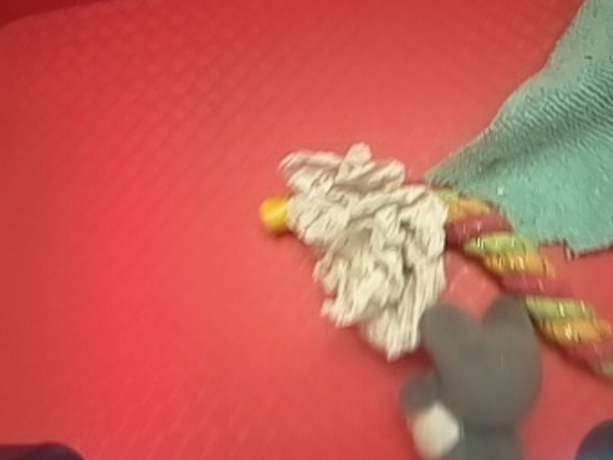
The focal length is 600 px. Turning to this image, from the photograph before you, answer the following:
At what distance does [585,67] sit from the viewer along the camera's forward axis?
0.211m

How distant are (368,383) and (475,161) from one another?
0.091 meters

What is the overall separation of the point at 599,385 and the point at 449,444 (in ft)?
0.214

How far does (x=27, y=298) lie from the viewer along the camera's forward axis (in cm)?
25.4

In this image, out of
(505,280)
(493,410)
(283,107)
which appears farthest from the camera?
(283,107)

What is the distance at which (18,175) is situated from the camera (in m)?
0.267

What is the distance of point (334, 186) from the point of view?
0.203 m

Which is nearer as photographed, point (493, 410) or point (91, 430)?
point (493, 410)

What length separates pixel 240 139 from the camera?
0.827 feet

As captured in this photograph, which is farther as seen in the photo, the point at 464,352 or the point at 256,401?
the point at 256,401

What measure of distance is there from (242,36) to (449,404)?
0.575 ft

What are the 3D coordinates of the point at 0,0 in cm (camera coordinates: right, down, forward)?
(-14.4, -10.8, 27.9)

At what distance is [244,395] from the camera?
0.752 ft

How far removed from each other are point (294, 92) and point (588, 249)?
131mm

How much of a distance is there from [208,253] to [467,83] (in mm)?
125

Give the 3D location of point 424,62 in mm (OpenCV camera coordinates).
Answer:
(48, -69, 245)

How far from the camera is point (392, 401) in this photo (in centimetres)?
21.9

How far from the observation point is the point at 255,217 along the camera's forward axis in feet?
0.799

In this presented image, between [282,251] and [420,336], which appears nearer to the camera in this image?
[420,336]

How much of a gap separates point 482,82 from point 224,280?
13.0 centimetres

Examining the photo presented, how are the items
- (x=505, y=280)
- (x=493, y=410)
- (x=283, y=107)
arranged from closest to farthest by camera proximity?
(x=493, y=410), (x=505, y=280), (x=283, y=107)

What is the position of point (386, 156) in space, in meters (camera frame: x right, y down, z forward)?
(0.032, -0.030, 0.239)

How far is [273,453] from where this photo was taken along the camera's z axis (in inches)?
8.77
